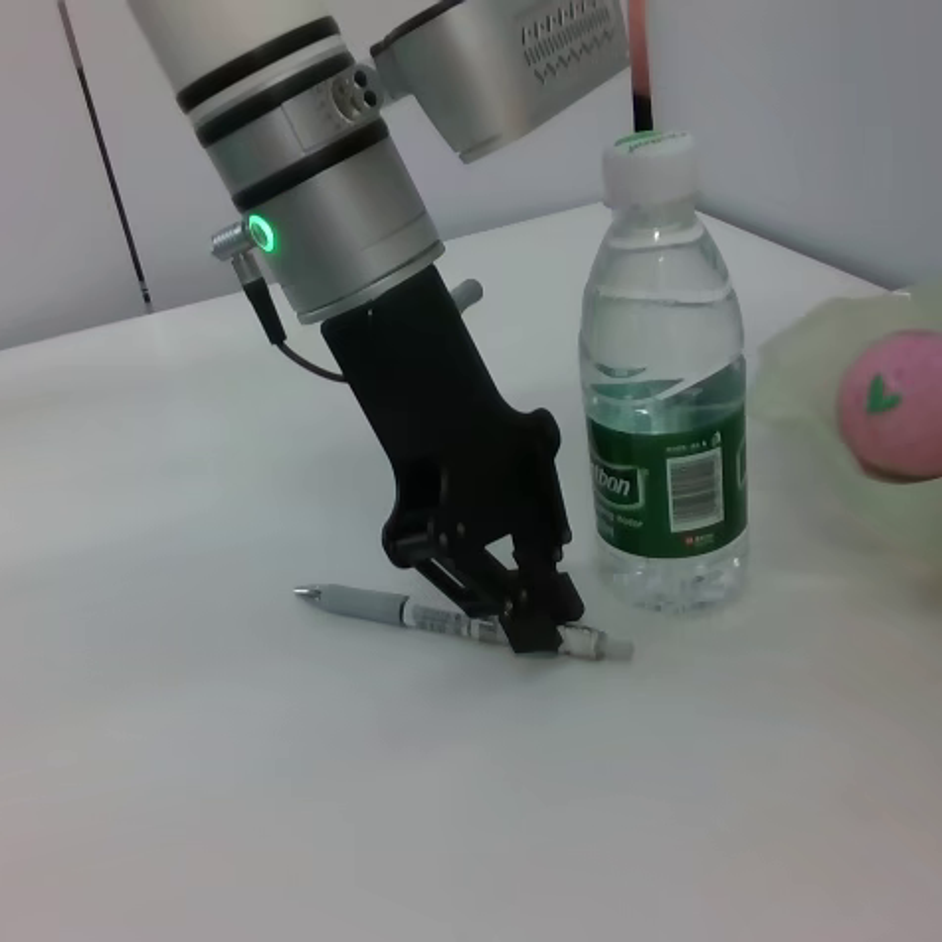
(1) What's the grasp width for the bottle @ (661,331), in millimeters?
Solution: I'd say 57 millimeters.
